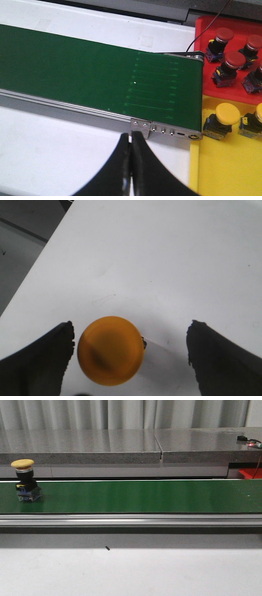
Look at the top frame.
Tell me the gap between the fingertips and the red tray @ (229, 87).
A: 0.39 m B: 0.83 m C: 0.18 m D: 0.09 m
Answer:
A
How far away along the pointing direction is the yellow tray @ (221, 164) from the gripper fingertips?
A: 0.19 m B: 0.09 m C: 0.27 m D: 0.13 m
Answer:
A
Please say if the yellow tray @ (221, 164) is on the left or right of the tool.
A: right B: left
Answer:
A
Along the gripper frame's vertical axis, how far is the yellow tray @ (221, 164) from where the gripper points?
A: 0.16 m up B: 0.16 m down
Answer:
B
